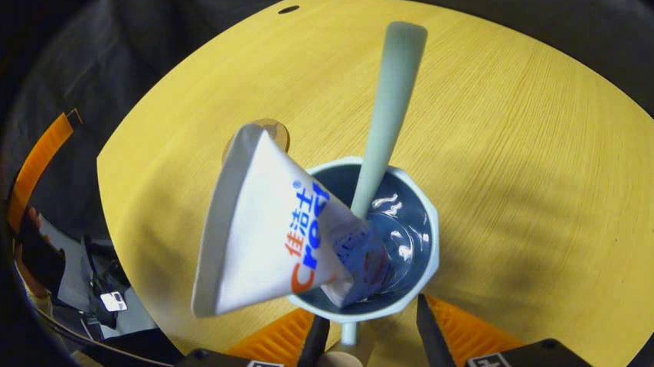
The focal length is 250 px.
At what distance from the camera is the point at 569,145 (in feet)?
0.544

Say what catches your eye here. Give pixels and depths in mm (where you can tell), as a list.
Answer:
- pale cup [415,283]
- white toothpaste tube [261,237]
- yellow desktop [552,168]: 164 mm
- round brown coaster [270,131]
- pale green toothbrush [387,107]

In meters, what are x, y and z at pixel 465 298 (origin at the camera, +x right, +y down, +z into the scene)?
(0.104, 0.101, 0.147)

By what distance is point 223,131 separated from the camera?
291 mm

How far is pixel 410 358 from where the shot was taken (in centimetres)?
13.7

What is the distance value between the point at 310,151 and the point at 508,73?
285 millimetres

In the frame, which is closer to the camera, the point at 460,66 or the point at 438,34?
the point at 460,66

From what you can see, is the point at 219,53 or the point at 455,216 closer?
the point at 455,216

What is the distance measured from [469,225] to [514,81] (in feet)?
0.763

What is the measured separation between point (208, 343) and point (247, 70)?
41.9 cm

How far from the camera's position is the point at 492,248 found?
15.7cm

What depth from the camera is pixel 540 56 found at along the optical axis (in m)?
0.231

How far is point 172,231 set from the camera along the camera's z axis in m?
0.252

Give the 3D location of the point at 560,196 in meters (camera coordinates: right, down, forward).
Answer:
(0.215, 0.009, 0.151)

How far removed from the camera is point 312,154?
0.792ft

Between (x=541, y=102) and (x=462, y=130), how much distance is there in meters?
0.136

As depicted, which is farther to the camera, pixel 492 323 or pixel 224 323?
pixel 224 323

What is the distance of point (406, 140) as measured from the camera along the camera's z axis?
221 mm
